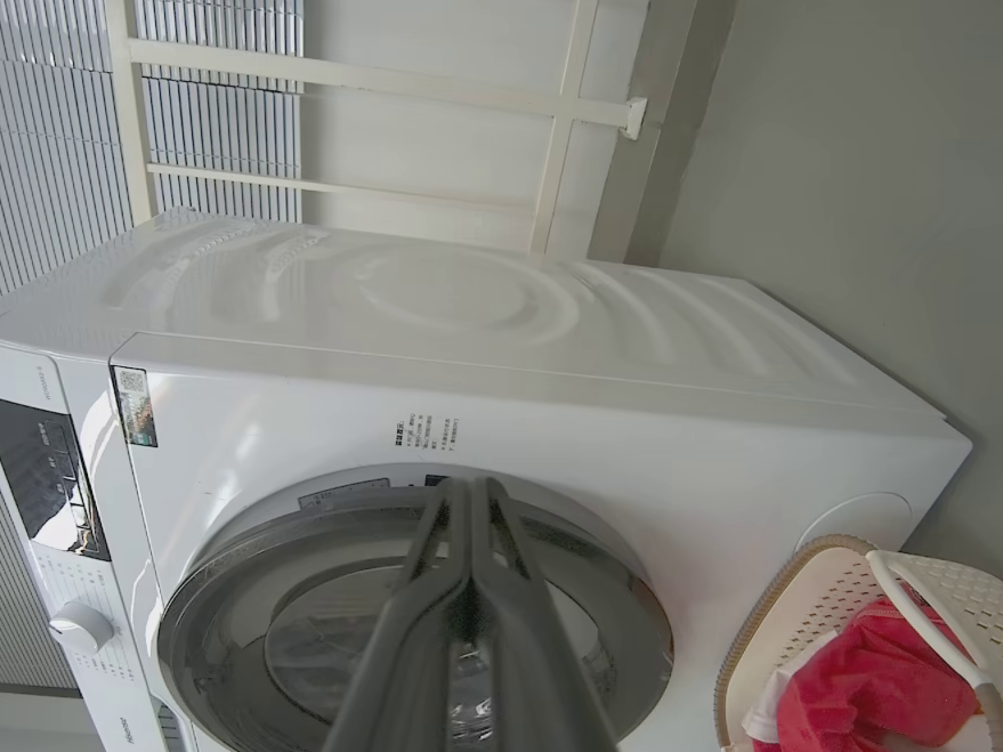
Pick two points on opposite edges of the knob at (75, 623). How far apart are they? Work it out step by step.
Physical size: about 5.2 cm
Edges: (60, 609), (100, 648)
Apparent size = sqrt((100 - 60)^2 + (648 - 609)^2) = 56 px
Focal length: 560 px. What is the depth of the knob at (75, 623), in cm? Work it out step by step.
Distance = focal length * physical size / apparent size = 560 * 5.2 / 56 = 52.0 cm
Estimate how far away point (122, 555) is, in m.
0.490
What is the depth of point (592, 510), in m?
0.465
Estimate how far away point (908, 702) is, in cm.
36.0
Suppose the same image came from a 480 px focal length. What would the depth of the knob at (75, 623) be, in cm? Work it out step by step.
Distance = focal length * physical size / apparent size = 480 * 5.2 / 56 = 44.6 cm
